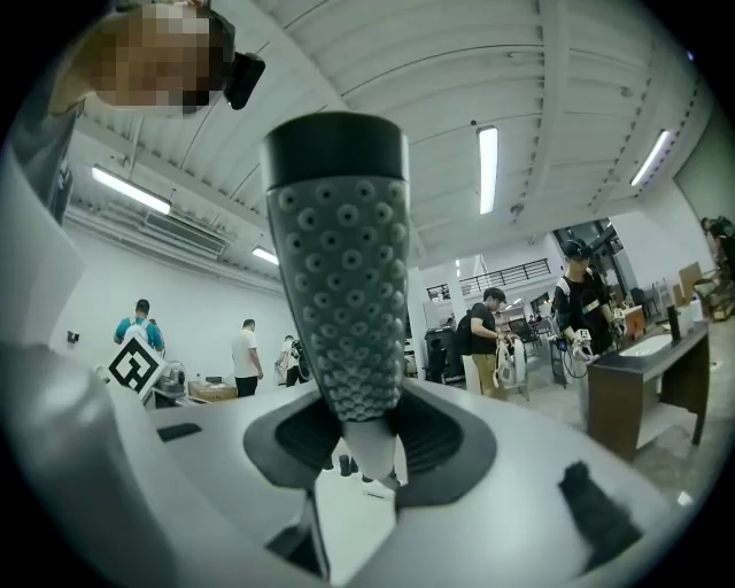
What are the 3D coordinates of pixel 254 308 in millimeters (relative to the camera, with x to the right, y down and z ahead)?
(-2567, 326, 3390)

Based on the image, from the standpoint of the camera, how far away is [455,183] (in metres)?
1.878

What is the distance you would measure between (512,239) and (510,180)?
1377 millimetres

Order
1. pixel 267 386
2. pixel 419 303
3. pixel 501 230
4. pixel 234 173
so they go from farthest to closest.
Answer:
pixel 419 303 > pixel 267 386 > pixel 501 230 > pixel 234 173

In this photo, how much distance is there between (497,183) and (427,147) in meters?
1.198

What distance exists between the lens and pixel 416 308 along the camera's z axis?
3858 mm

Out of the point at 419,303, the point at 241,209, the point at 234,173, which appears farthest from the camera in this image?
the point at 419,303

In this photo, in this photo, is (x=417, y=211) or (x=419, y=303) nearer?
(x=417, y=211)

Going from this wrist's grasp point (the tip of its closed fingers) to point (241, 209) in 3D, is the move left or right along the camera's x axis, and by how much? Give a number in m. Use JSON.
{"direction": "left", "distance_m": 1.657}

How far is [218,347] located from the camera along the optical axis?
8.328 ft

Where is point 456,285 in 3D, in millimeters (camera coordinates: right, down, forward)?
(1525, -146, 2919)

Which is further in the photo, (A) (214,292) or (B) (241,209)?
(A) (214,292)

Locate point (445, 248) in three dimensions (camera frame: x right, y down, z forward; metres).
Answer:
(1.435, -0.874, 3.170)

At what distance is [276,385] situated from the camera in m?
3.193

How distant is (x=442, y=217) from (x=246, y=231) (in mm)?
3098

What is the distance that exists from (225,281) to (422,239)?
394.9cm

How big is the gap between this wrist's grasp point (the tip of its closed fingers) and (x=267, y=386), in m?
4.268

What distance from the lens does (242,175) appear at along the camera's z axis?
1425 millimetres

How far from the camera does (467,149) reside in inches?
55.84

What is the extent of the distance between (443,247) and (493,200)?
1.491 m

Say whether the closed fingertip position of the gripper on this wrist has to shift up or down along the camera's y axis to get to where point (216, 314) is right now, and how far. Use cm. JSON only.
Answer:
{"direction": "down", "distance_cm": 33.7}

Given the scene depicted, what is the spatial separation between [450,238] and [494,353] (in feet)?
7.351

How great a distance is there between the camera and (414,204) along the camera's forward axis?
2.253 m

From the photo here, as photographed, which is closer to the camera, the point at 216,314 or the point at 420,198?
the point at 420,198

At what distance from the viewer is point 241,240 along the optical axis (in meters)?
2.426

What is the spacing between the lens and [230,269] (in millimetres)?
2609

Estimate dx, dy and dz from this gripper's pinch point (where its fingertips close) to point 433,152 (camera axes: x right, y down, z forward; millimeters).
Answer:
(668, -1556, 1377)
